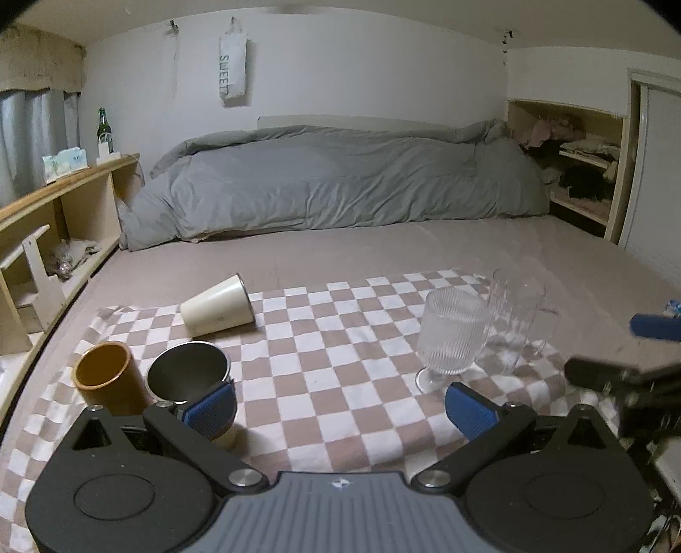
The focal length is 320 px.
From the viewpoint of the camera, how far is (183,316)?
16.94 inches

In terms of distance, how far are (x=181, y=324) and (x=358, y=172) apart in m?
0.930

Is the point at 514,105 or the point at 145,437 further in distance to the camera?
the point at 514,105

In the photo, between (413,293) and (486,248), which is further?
(486,248)

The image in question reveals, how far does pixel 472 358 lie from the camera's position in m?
0.330

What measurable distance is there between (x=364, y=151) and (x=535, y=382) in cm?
115.8

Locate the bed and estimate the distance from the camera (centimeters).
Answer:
(384,249), 98.2 centimeters

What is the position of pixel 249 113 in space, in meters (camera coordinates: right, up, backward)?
(-0.401, 0.743, -1.263)

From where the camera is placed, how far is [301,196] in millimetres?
1105

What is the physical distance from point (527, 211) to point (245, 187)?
124.5 centimetres

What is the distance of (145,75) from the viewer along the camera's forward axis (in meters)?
1.019

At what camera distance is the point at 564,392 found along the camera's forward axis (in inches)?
14.39

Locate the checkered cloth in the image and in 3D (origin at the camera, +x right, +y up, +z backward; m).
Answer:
(323,339), at (-0.025, -0.093, -0.463)

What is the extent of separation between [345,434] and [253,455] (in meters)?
0.103

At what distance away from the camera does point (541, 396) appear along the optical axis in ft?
1.172

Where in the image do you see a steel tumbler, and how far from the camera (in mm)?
[187, 373], 290 mm

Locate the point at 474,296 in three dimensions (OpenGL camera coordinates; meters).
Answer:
(0.153, -0.021, -0.342)

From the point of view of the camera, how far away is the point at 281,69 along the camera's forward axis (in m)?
1.204

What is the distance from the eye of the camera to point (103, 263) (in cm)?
84.1

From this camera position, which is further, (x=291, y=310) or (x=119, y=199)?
(x=119, y=199)

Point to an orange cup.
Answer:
[105,376]
